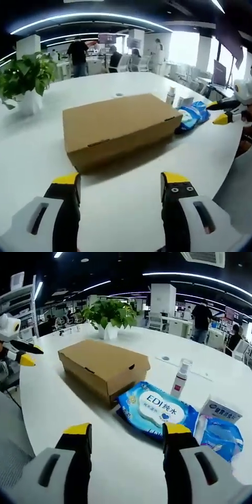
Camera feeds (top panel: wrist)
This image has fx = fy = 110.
How far does the camera sit from the spot at pixel (90,83)?
0.745 m
At what distance from the camera does the spot at pixel (113,100) appear?
0.319 m
Which sits closer to the camera, the spot at pixel (90,41) or the spot at pixel (68,81), in this frame?
the spot at pixel (68,81)
Need depth of the spot at pixel (52,91) from the camera.
0.618 m
Which is further off, the spot at pixel (136,41) or the spot at pixel (98,126)?
the spot at pixel (136,41)
Can you estimate how far the spot at pixel (68,81) is from the spot at pixel (98,126)?
0.831 m
